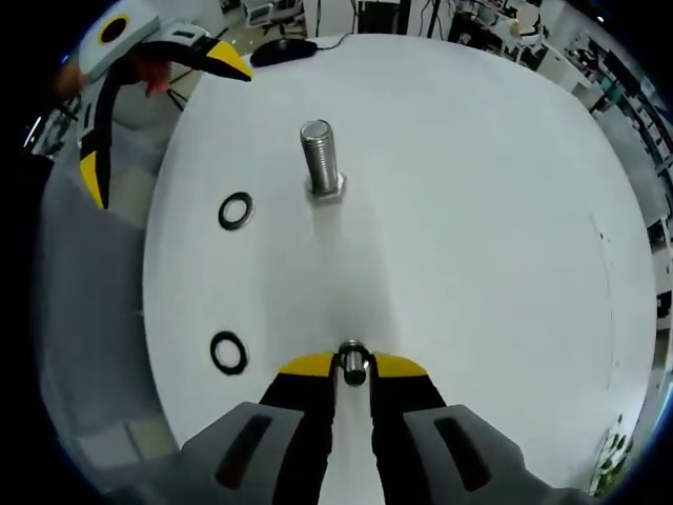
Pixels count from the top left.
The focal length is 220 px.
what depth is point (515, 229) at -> 16.0 cm, roughly.
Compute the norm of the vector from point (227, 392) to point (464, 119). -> It comes to 36.1 cm.
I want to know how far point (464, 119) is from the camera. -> It's 19.7 cm away.
